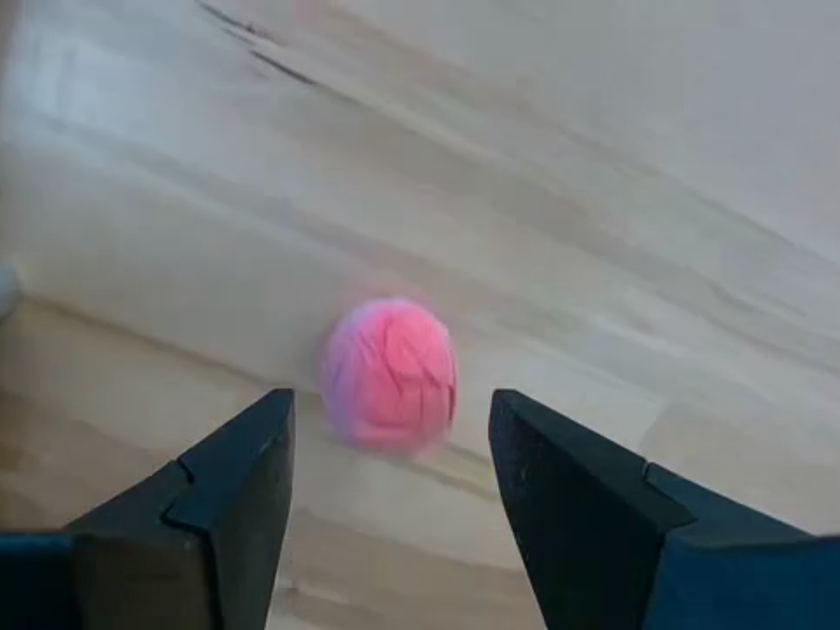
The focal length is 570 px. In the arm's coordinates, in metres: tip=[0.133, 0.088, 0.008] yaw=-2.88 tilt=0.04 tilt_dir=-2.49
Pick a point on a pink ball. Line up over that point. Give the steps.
Pink ball: at (389, 371)
Going straight down, the gripper lands at: (404, 418)
Error right in the picture ≈ -0.004 m
Error up in the picture ≈ 0.009 m
Picture right, in the arm's axes = (cos(yaw), sin(yaw)) = (cos(-2.88), sin(-2.88)) = (-0.966, -0.259)
Picture up, in the arm's axes = (-sin(yaw), cos(yaw)) = (0.259, -0.966)
Move = error right × picture right + error up × picture up = -0.004 × (-0.966, -0.259) + 0.009 × (0.259, -0.966) = (0.006, -0.008) m
New position = tip + move = (0.133, 0.088) + (0.006, -0.008) = (0.139, 0.080) m
Length of the move = √(0.006² + (-0.008)²) = 0.010 m
Lined up before the move (within 0.02 m)? 0.010 < 0.02, so yes
